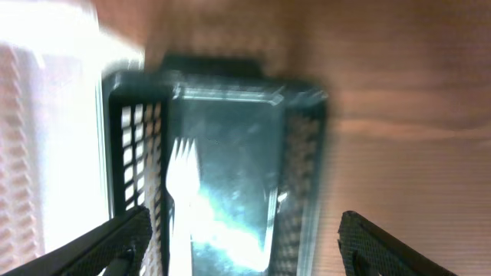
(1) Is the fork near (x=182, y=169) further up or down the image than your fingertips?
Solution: up
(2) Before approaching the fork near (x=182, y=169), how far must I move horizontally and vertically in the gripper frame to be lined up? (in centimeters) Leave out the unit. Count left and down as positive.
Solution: 5.5, 4.8
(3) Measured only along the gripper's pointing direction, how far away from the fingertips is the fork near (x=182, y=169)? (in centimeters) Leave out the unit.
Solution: 11.8
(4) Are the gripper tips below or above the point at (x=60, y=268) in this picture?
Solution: above
